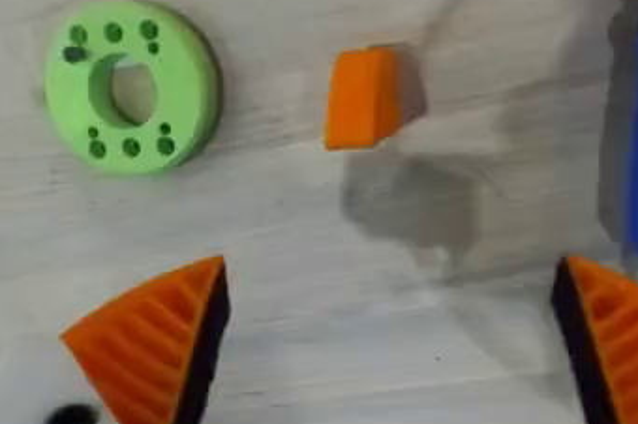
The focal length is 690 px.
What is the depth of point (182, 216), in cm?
38.3
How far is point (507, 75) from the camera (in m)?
0.34
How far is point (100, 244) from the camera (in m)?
0.40
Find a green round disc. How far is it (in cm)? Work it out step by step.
Position in the image: (124, 30)
Edges: (45, 88), (218, 88)
Apparent size = 218 − 45 = 173 px
True size ≈ 9.1 cm
Depth = focal length × true size ÷ apparent size = 690 × 9.1 ÷ 173 = 36.3 cm
